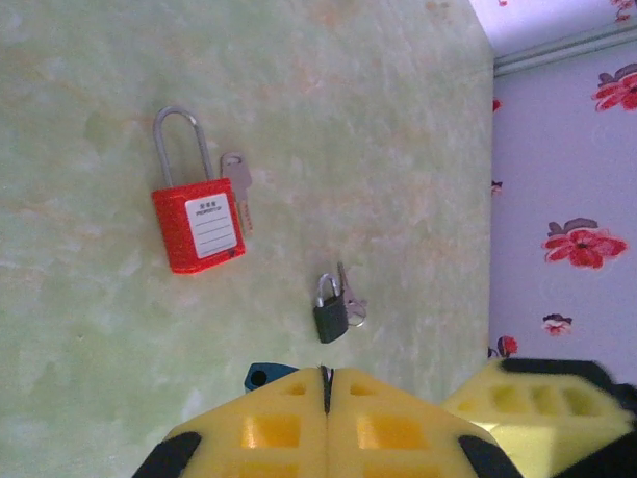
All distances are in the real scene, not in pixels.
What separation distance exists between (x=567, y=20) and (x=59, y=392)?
2.829 feet

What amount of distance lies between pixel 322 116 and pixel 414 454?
306 millimetres

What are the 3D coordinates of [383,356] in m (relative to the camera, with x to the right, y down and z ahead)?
(0.063, 0.115, 0.397)

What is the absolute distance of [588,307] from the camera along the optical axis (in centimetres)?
65.0

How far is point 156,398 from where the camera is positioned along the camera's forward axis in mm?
211

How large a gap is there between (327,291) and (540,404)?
0.695 feet

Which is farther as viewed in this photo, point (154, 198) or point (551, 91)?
point (551, 91)

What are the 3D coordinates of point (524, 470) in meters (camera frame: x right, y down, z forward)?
(0.066, 0.074, 0.128)

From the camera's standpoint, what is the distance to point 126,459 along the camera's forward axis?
0.648 ft

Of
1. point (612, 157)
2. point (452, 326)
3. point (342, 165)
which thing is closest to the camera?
point (342, 165)

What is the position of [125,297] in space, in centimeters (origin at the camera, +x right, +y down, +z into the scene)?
(-9.5, 2.9, 20.1)

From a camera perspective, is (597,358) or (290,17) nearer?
(290,17)

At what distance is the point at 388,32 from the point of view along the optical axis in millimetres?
435

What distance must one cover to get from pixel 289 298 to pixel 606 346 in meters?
0.588

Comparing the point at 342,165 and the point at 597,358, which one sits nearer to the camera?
the point at 342,165

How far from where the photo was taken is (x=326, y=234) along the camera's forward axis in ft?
1.093

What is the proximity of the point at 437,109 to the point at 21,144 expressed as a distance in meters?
0.482

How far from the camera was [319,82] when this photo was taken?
334 millimetres

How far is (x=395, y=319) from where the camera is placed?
42.0 cm

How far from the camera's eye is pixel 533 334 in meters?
0.689

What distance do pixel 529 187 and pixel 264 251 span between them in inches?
25.00

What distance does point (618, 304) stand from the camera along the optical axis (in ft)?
2.057

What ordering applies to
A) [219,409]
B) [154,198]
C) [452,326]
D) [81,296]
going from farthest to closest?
[452,326]
[154,198]
[81,296]
[219,409]
